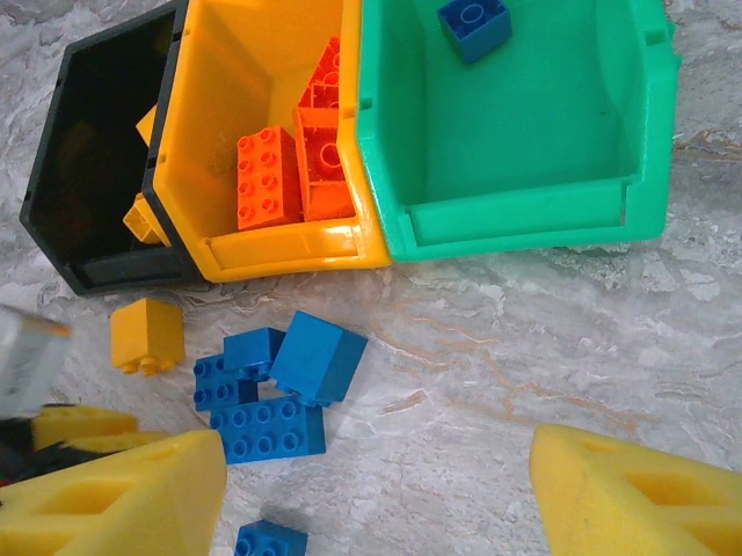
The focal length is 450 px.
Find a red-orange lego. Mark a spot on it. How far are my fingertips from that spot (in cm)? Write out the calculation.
Where the fingertips would meet: at (377, 449), depth ≈ 9.3 cm
Red-orange lego: at (326, 194), depth ≈ 23.2 cm
Forward = object depth − fingertip depth = 23.2 − 9.3 = 13.9 cm
Right of the fingertips ≈ -2.5 cm
Down from the fingertips ≈ -7.9 cm
Total distance = √(forward² + right² + down²) = √(13.9² + (-2.5)² + (-7.9)²) = 16.2 cm
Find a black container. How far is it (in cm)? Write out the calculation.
Pixel: (94, 161)
Edge pixels: (99, 33), (113, 291)
Apparent span = √((113 − 99)² + (291 − 33)²) = 258 px
Actual span ≈ 18.2 cm
Depth = focal length × actual span ÷ apparent span = 450 × 18.2 ÷ 258 = 31.7 cm
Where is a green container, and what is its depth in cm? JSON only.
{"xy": [537, 145], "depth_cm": 24.6}
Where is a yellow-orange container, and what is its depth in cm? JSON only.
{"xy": [248, 57], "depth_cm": 31.7}
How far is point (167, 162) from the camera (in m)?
0.24
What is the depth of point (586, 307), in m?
0.22
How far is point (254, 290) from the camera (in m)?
0.30
